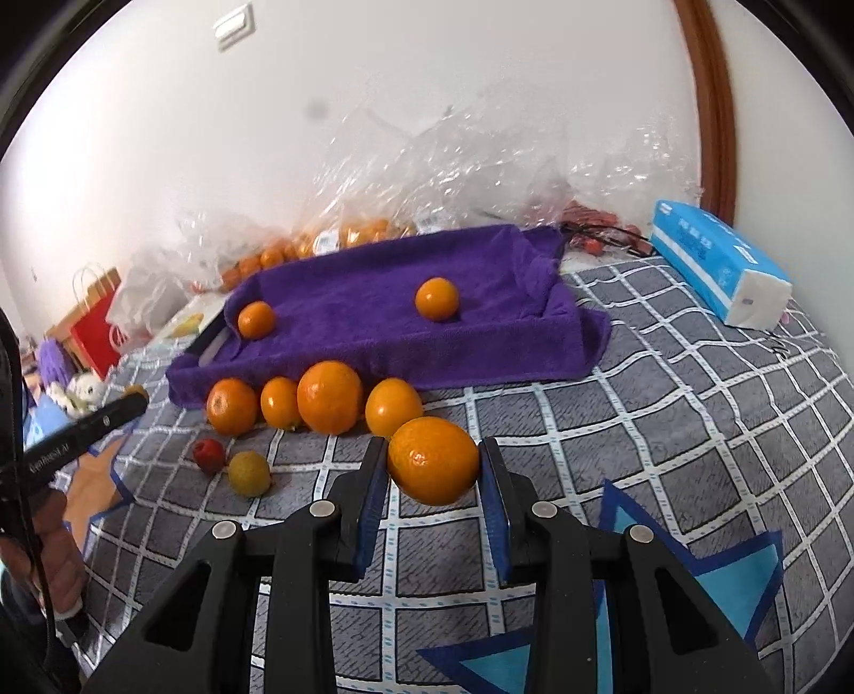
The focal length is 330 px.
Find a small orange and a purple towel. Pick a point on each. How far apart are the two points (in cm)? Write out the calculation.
Small orange: pixel (393, 403), depth ≈ 17.1 cm
Purple towel: pixel (348, 305), depth ≈ 31.5 cm
Offset in the image plane ≈ 10.1 cm
Depth offset = 31.5 - 17.1 = 14.4 cm
Distance = √(offset in the image plane² + depth offset²) = √(10.1² + 14.4²) = 17.6 cm
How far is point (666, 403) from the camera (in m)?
0.150
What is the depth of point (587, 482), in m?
0.136
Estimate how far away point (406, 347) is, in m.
0.194
